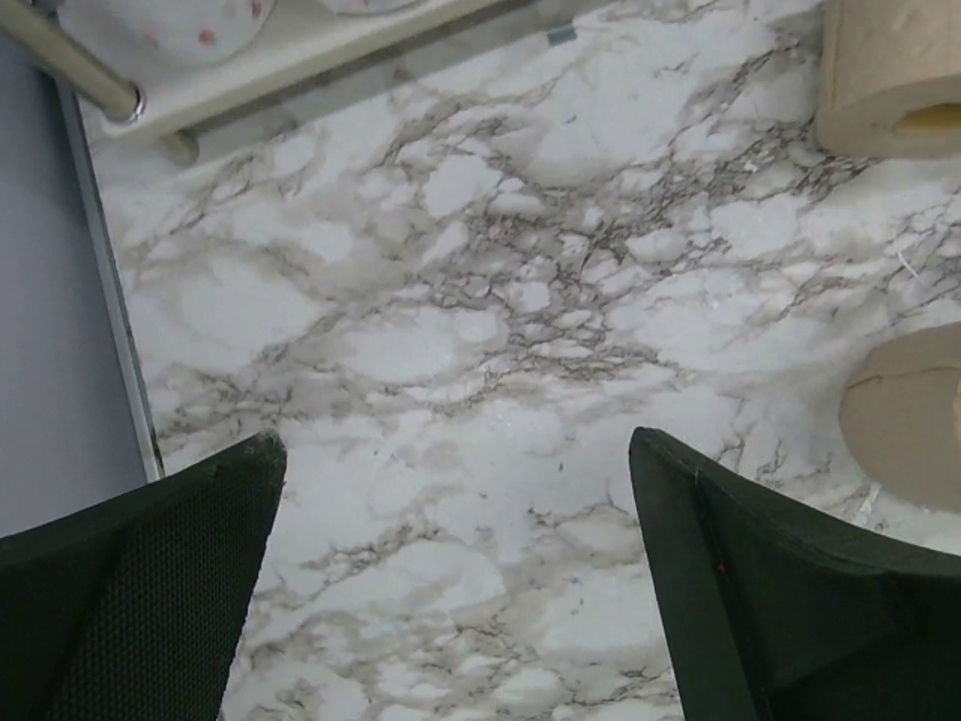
- Would pushing the shelf leg at column 182, row 149 to the right, as seen from the camera, move it toward the roll at column 889, row 104?
- Yes
- If the image were rotated 180 degrees, which side of the roll at column 889, row 104 would the shelf leg at column 182, row 149 be on, right or left?
- Right
